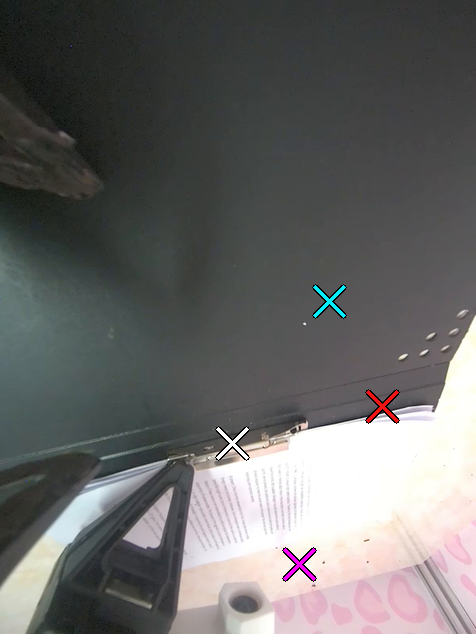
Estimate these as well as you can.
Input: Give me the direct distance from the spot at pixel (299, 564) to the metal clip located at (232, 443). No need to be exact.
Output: Roughly 37cm.
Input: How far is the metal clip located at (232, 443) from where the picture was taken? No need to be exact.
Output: 20cm, roughly.
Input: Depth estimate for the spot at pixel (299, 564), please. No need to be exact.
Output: Maybe 41cm.
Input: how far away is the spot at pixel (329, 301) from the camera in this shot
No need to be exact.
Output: I'd say 15cm.
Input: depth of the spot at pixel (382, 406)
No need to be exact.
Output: The spot at pixel (382, 406) sits about 21cm away.
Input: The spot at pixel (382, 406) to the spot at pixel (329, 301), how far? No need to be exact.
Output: The distance is about 12cm.
